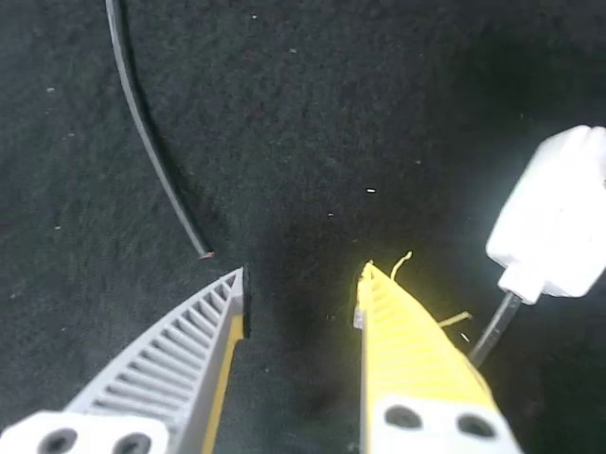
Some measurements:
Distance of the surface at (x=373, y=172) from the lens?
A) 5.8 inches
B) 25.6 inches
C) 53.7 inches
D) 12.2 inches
A)

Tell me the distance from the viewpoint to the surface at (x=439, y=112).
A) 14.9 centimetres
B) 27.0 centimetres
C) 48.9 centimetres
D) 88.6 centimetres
A)

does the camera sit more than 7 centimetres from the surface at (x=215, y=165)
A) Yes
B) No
A)

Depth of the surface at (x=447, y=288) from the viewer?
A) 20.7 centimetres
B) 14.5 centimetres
B)

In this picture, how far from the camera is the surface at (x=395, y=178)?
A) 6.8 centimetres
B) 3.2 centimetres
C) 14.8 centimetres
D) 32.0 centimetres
C)

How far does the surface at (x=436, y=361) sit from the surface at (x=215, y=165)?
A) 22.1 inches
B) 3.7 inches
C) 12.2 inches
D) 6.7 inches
B)

